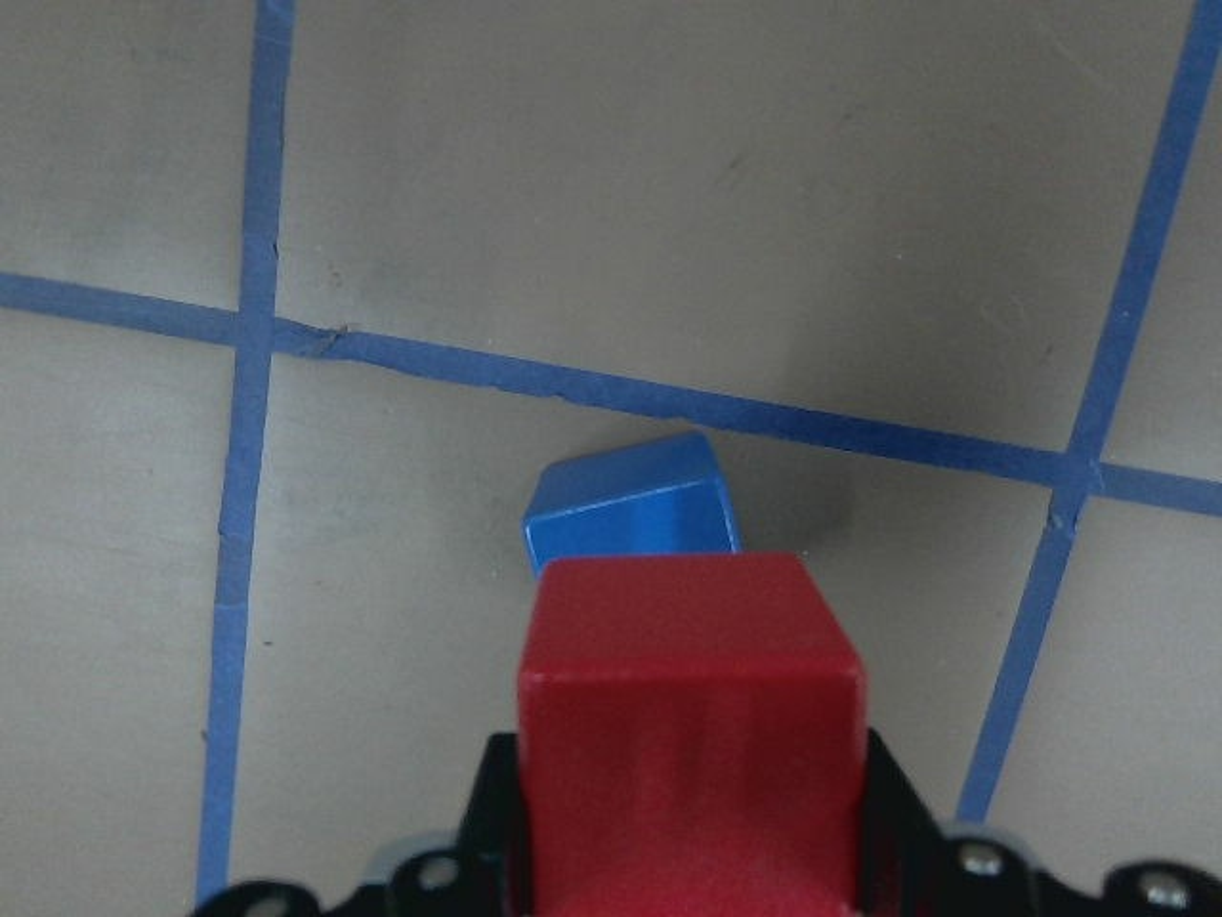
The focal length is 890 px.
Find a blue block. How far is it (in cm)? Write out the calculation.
Location: (629, 505)
Opposite edges: (523, 514), (728, 489)
Apparent span = √((728 - 523)² + (514 - 489)²) = 207 px
Real span ≈ 4.9 cm
Distance from the camera = focal length × real span / apparent span = 890 × 4.9 / 207 = 21.1 cm
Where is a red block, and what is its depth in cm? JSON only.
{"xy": [688, 717], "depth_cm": 12.6}
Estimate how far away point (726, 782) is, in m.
0.127
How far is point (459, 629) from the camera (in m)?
0.270
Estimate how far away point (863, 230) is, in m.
0.239
